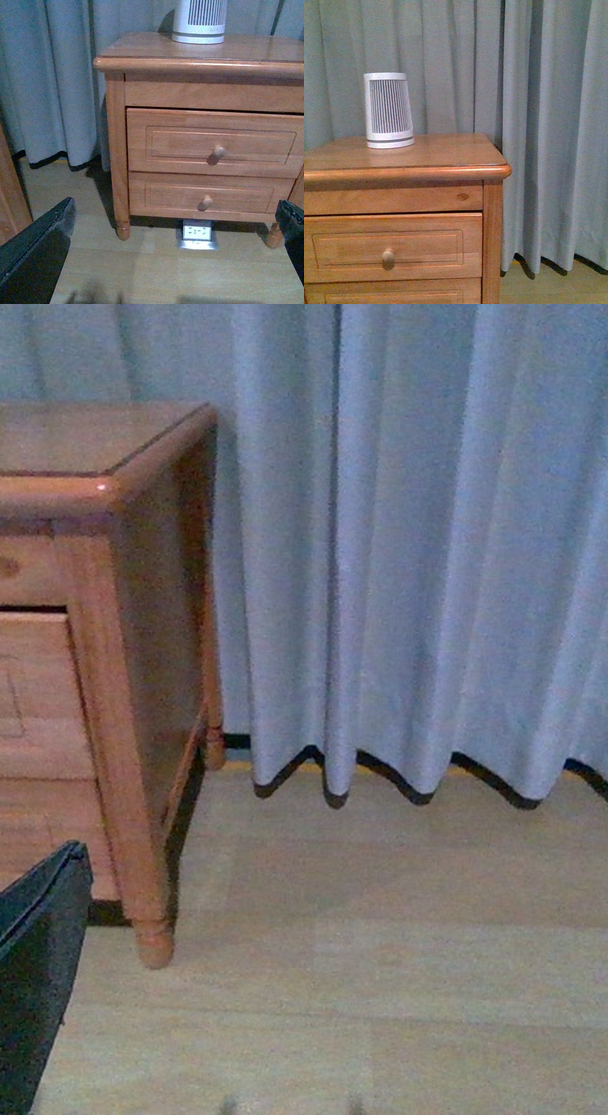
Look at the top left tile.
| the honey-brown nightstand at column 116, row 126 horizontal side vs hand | left |
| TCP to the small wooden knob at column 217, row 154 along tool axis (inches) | 13.5 |
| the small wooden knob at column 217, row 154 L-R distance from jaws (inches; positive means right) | 4.6 |
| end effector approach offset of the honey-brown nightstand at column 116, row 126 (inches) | 13.9 |
